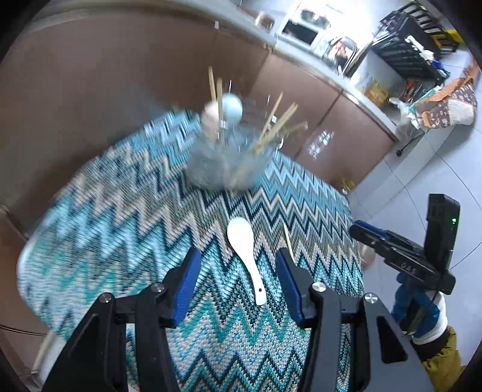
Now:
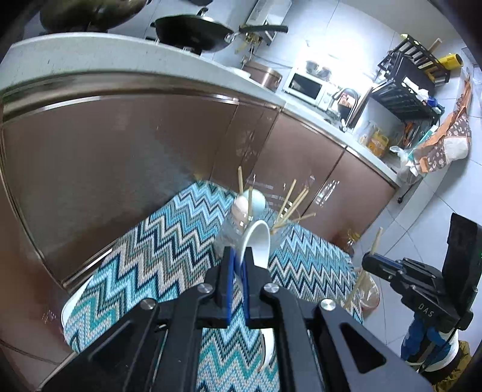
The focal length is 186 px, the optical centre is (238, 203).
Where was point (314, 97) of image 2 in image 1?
[309, 43]
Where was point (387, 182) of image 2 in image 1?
[386, 133]
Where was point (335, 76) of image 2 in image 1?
[333, 29]
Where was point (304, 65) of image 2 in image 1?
[299, 12]
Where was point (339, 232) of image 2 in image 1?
[334, 179]
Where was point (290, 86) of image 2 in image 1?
[283, 32]
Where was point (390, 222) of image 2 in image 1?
[388, 174]
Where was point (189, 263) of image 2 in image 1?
[153, 191]
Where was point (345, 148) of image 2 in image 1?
[341, 93]
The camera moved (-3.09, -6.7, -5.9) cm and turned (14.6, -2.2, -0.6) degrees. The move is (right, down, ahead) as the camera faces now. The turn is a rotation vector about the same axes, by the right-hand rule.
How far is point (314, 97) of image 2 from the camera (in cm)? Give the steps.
In image 1: (309, 43)
Lens distortion: too large to triangulate
Depth by eye ≈ 127.0 cm
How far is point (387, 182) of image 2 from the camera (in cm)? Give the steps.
In image 1: (386, 133)
Lens distortion: too large to triangulate
Depth by eye ≈ 86.6 cm
